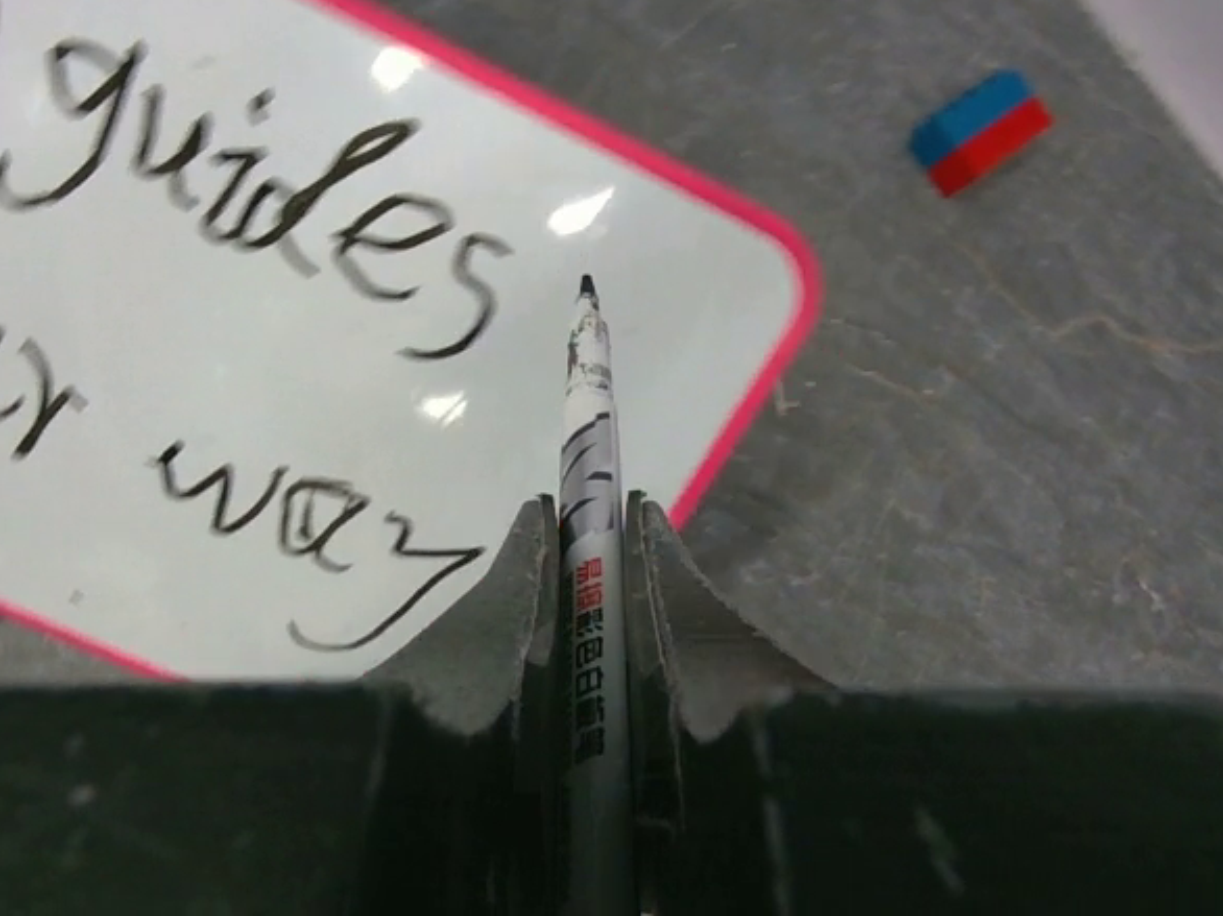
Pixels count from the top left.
- Please tell me how long the small blue-and-red block is. In metres, please.
= 0.07
- Let's figure out how wide the small blue-and-red block is. In metres, please.
= 0.04
- quick check: the marker or the small blue-and-red block closer to cam?
= marker
